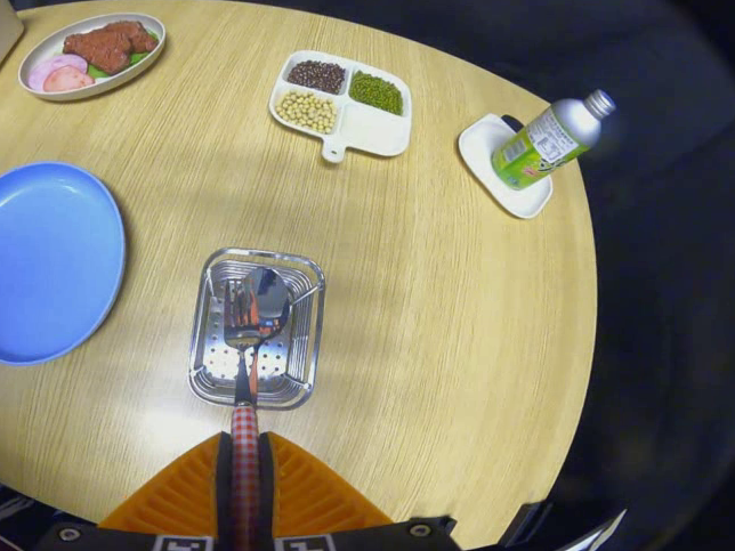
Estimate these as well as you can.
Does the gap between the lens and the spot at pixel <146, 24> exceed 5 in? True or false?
true
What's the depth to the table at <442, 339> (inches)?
13.6 in
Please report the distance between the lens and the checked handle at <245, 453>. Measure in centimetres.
11.6 cm
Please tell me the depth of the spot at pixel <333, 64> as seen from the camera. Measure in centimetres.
38.3 cm
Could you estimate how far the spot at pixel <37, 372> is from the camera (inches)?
8.3 in
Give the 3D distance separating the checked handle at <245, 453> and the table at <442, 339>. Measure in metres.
0.255 m
